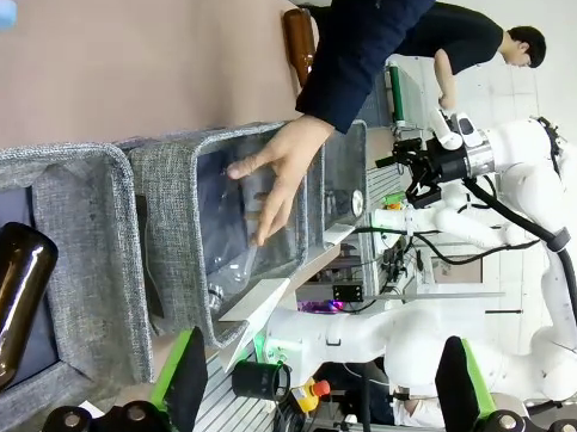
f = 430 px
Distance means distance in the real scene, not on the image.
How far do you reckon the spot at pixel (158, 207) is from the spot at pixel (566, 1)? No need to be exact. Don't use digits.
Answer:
three thousand six hundred thirty-nine millimetres
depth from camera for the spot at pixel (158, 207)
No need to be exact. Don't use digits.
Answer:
three hundred ninety-four millimetres
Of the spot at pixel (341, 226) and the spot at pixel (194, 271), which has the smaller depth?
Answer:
the spot at pixel (194, 271)
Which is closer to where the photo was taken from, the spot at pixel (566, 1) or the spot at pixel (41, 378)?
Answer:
the spot at pixel (41, 378)
